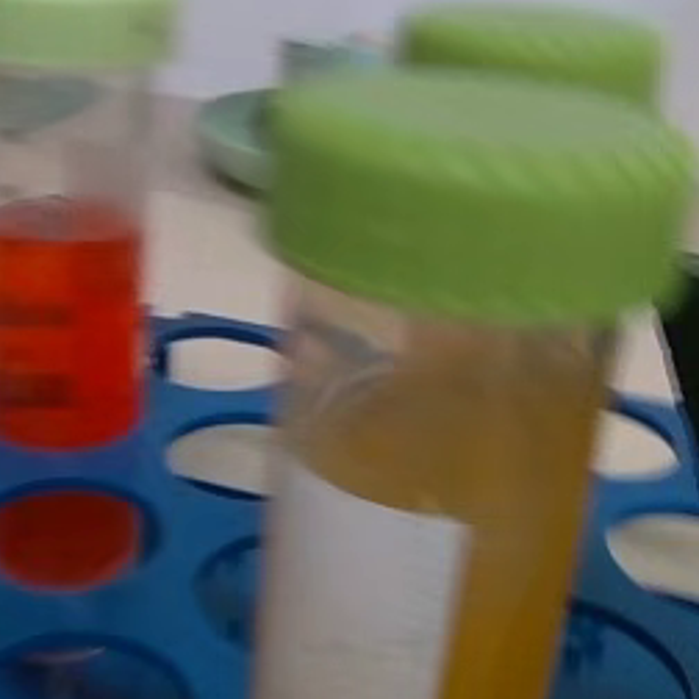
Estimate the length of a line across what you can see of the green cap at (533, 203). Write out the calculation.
Physical size ≈ 3.0 cm
Opposite edges: (274, 174), (685, 220)
Size in pixels = sqrt((685 - 274)^2 + (220 - 174)^2) = 414 px
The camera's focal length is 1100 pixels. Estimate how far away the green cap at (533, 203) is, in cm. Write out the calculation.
Depth = focal length * physical size / size in pixels = 1100 * 3.0 / 414 = 8.0 cm
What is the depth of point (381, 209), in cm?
8.0
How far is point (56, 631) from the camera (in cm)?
13.6
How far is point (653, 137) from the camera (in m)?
0.077
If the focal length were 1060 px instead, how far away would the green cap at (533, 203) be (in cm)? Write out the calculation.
Depth = focal length * physical size / size in pixels = 1060 * 3.0 / 414 = 7.7 cm
